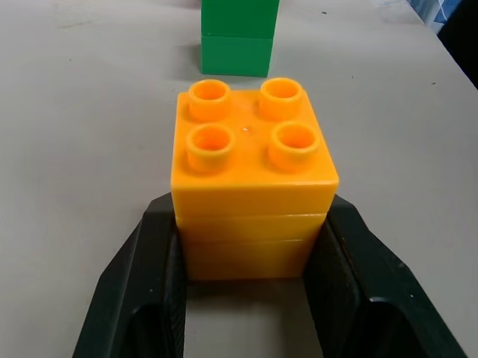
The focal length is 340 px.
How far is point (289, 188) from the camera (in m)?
0.065
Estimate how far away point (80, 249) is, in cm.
9.5
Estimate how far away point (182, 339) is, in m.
0.076
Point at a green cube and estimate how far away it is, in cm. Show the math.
Location: (225, 56)
Endpoints: (201, 54), (269, 57)
Span in the image = √((269 − 201)² + (57 − 54)²) = 68 px
True span ≈ 3.0 cm
Depth = focal length × true span ÷ span in the image = 340 × 3.0 ÷ 68 = 15.0 cm
